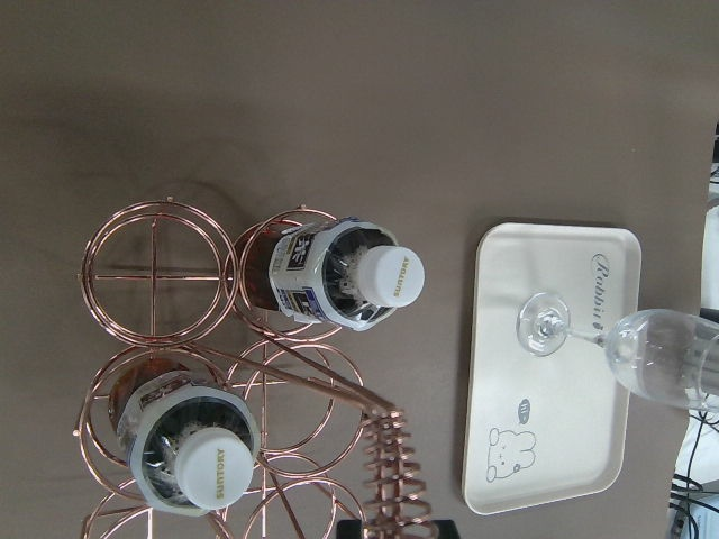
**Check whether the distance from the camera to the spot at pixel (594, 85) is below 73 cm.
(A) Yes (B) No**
A

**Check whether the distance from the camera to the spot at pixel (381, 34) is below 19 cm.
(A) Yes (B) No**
B

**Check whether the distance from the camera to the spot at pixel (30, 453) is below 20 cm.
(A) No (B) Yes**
A

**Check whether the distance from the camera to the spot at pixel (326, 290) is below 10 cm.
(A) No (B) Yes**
A

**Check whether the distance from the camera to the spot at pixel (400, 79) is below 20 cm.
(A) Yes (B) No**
B

